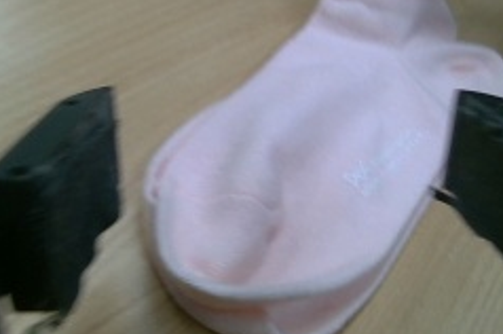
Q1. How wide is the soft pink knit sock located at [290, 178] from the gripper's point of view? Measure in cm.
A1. 7.6

